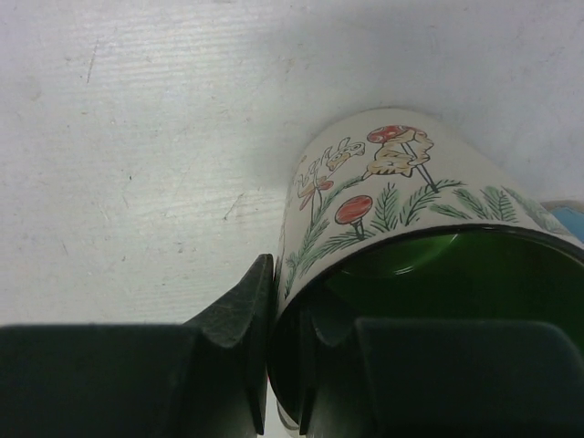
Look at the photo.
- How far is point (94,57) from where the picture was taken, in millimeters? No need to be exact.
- Roughly 172 millimetres.
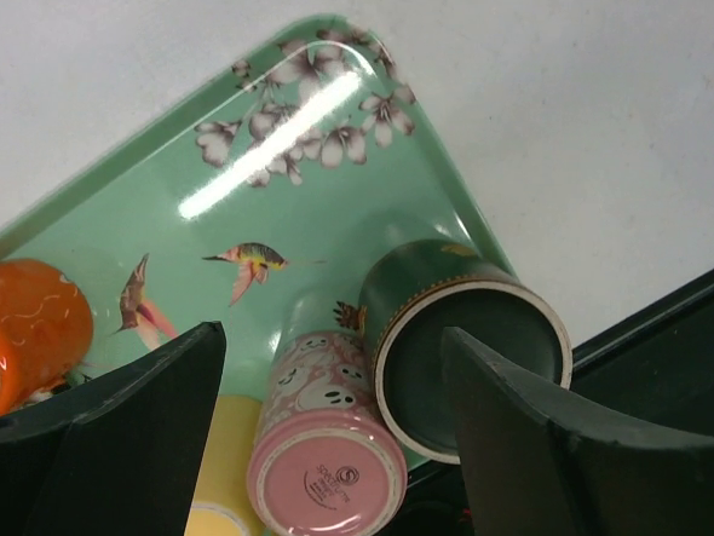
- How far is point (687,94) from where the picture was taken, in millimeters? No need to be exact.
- Roughly 324 millimetres.
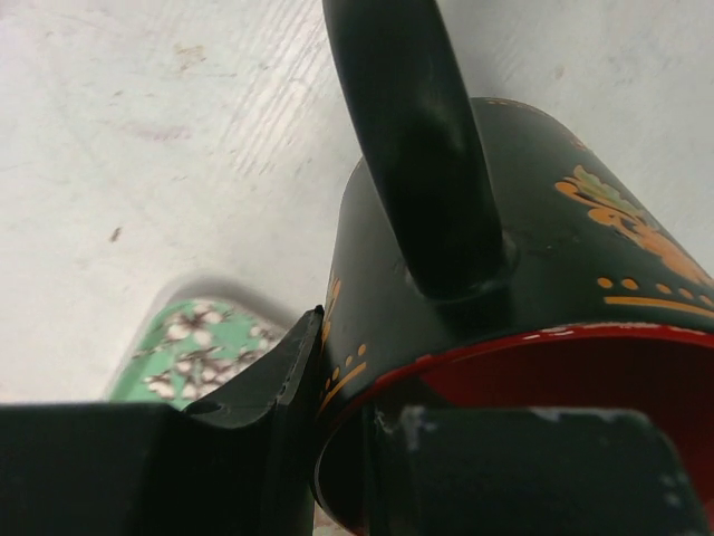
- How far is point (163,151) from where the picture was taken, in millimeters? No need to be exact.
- Roughly 248 millimetres.
